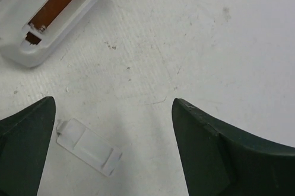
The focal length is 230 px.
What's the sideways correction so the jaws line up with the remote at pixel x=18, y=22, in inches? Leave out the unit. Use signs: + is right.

-2.3

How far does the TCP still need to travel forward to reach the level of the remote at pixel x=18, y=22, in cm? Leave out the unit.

3.5

